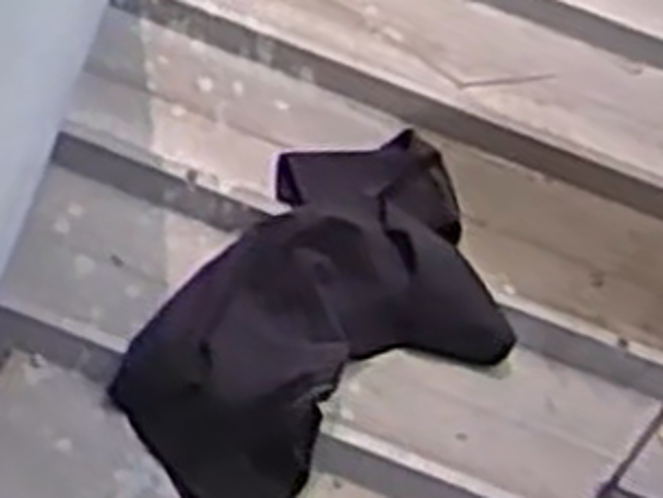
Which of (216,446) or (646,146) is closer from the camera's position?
(216,446)

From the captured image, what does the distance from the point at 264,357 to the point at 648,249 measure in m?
0.587

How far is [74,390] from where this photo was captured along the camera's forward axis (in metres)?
1.793

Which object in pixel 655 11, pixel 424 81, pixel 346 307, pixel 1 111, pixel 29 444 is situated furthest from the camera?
pixel 655 11

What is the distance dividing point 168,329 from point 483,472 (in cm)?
40.4

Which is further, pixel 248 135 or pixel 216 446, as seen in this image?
pixel 248 135

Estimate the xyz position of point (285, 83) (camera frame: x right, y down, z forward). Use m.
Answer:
(-0.060, -0.216, 2.101)

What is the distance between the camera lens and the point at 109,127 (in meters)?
1.985

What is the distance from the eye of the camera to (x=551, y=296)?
2.067m

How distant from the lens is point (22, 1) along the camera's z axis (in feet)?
2.694

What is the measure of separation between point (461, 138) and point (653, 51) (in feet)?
1.275

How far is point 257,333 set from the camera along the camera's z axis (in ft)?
6.125

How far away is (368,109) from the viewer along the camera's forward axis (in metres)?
2.111

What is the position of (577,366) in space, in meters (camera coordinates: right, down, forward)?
(0.296, 0.143, 1.999)

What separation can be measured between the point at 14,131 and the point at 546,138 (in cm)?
143.0

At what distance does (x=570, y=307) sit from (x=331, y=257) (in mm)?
326

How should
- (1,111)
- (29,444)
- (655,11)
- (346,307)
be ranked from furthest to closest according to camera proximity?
(655,11), (346,307), (29,444), (1,111)

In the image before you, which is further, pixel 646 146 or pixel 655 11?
pixel 655 11

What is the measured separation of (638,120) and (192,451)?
0.821m

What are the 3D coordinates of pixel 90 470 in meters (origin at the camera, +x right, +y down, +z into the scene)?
(-0.265, 0.244, 1.746)

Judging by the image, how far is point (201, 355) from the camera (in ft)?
5.996

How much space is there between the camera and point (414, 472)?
73.80 inches

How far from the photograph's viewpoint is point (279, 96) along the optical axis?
2.094m
